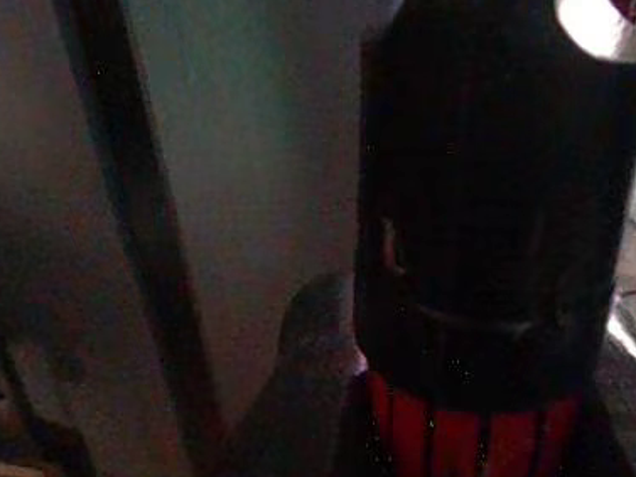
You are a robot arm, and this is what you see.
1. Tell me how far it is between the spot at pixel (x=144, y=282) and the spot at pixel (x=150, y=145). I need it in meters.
I'd say 0.13 m.
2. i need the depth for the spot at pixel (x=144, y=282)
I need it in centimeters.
I'd estimate 62 cm.
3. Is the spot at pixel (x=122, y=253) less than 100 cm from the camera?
Yes
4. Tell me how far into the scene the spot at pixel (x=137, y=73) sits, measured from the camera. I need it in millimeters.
Roughly 514 mm.
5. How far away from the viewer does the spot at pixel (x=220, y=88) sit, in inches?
Depth: 24 in.
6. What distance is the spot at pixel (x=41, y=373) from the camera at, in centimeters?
It's about 77 cm away.
